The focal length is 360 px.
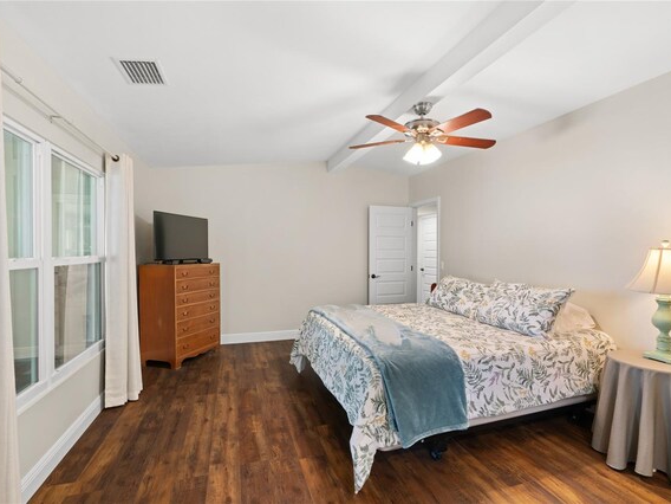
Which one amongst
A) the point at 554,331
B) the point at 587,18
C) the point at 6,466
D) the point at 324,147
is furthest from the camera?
the point at 324,147

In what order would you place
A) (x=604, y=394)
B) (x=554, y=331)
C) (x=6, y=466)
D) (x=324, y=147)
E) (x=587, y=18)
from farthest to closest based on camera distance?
(x=324, y=147) > (x=554, y=331) > (x=604, y=394) > (x=587, y=18) > (x=6, y=466)

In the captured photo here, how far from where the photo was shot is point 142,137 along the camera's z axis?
3.62 m

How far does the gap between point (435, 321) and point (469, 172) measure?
2087 millimetres

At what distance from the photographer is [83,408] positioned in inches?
106

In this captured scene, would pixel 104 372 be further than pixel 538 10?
Yes

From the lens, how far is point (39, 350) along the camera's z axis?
2.20 m

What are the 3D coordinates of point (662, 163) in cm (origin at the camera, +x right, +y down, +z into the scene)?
(224, -60, 239)

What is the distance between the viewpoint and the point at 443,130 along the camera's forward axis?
2.55 m

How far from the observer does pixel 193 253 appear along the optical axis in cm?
450

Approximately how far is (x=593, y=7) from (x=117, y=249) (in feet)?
11.8

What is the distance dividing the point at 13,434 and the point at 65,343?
1.25m

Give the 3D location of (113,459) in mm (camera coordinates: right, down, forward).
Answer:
(-1390, 1303, 2301)

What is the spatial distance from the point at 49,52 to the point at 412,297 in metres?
5.12

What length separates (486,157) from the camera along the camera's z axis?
13.4 feet

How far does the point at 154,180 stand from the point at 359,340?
3673mm

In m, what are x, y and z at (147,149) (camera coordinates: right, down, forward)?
(-2.06, -1.12, 4.00)

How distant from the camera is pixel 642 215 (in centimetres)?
252

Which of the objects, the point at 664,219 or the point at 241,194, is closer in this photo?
the point at 664,219

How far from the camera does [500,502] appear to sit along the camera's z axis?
1.86 meters

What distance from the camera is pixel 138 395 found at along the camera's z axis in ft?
10.6

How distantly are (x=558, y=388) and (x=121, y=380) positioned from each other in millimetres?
3421
